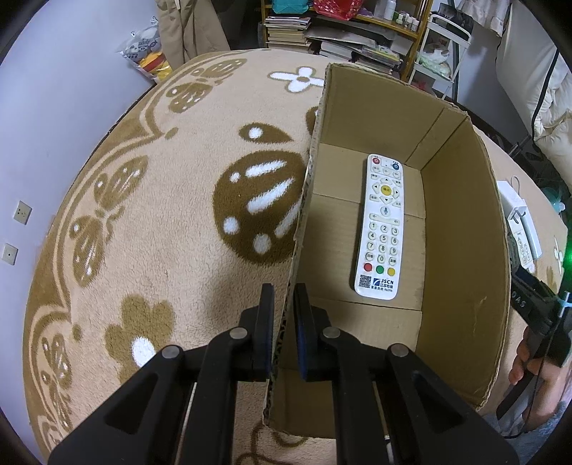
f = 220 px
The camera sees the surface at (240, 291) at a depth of 190 millimeters.
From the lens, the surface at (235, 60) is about 340 millimeters away.
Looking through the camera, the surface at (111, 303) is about 183 millimeters away.
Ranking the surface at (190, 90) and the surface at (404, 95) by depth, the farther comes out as the surface at (190, 90).
